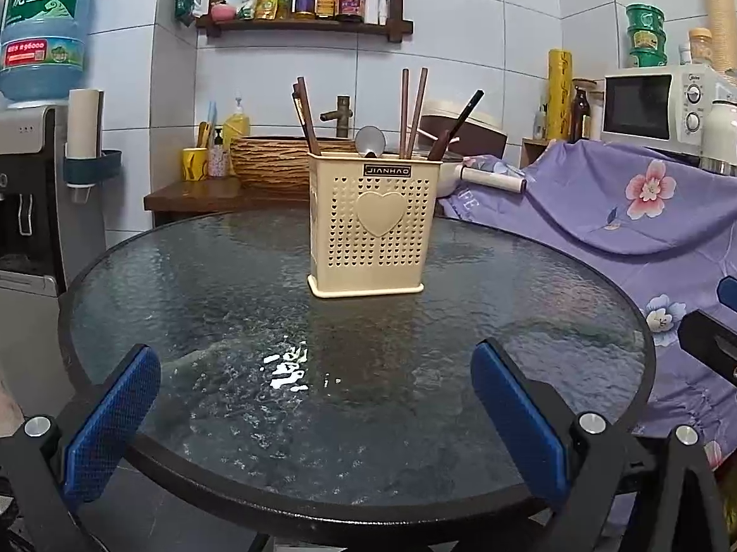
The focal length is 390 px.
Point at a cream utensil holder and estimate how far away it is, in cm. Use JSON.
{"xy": [369, 226], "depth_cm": 41.2}
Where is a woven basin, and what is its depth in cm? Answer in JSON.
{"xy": [271, 164], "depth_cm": 99.0}
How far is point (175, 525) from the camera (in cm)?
71.2
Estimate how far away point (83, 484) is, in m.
0.061
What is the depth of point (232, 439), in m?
0.217
